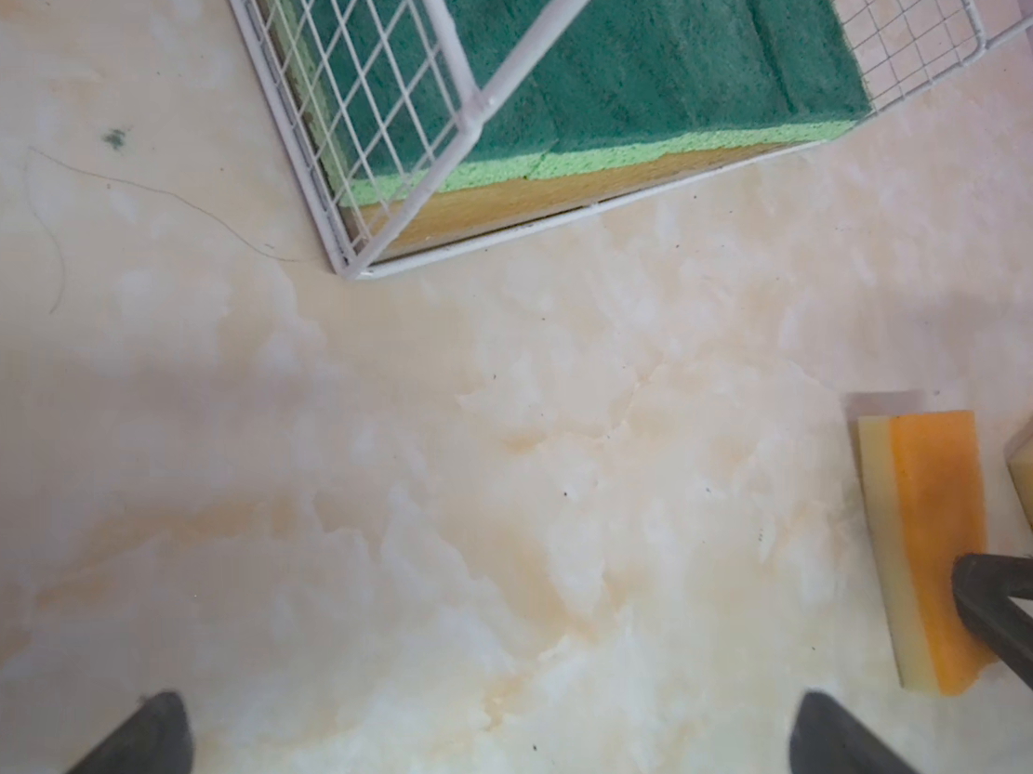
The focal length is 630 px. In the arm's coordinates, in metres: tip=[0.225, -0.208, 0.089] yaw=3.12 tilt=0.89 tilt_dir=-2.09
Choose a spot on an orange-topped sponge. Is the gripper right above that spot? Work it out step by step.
Orange-topped sponge: pixel (919, 452)
Where the gripper would land: (314, 665)
Gap right in the picture ≈ 0.271 m
Gap up in the picture ≈ 0.069 m
Picture right, in the arm's axes = (cos(yaw), sin(yaw)) = (cos(3.12), sin(3.12)) = (-1.000, 0.022)
Picture up, in the arm's axes = (-sin(yaw), cos(yaw)) = (-0.022, -1.000)
Move = gap right × picture right + gap up × picture up = 0.271 × (-1.000, 0.022) + 0.069 × (-0.022, -1.000) = (-0.273, -0.063) m
Target = tip + move = (0.225, -0.208) + (-0.273, -0.063) = (-0.048, -0.271) m
Distance to move = √((-0.273)² + (-0.063)²) = 0.280 m
Lined up (within 0.02 m)? 0.280 ≥ 0.02, so no
